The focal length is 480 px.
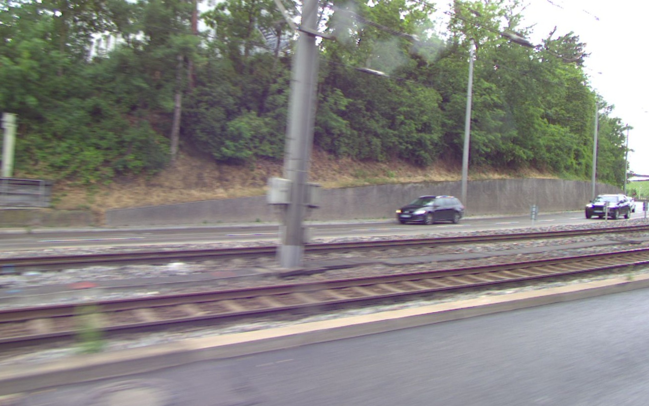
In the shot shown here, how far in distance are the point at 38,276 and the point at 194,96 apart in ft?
53.2

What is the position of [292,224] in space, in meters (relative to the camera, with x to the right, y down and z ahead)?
(-0.67, 0.41, 9.82)

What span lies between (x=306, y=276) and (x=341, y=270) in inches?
57.2

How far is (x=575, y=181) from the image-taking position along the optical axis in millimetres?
54311

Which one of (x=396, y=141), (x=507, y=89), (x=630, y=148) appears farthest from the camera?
(x=630, y=148)

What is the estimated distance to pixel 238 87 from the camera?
25.1 metres

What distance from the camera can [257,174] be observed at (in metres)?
24.0

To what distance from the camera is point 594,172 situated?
72145 mm

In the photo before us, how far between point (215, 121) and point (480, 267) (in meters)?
14.8

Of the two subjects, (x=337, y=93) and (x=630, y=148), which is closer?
(x=337, y=93)

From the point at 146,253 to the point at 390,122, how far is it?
2563 cm

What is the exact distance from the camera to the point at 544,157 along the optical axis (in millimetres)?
49795

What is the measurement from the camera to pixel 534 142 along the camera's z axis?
154 ft

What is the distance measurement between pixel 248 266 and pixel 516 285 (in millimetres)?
4563

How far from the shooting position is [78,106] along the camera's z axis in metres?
20.1

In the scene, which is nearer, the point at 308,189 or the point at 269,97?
the point at 308,189

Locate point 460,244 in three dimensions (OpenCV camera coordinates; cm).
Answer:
(378, 110, 1415)

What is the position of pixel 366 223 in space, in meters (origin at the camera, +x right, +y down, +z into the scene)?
(1.80, 0.87, 22.02)

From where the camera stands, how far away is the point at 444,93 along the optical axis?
41603 millimetres

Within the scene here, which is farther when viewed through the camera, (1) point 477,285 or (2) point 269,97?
(2) point 269,97

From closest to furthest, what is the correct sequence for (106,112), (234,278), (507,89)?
(234,278) < (106,112) < (507,89)

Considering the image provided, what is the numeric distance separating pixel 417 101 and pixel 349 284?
26051 millimetres

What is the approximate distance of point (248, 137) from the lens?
2437cm
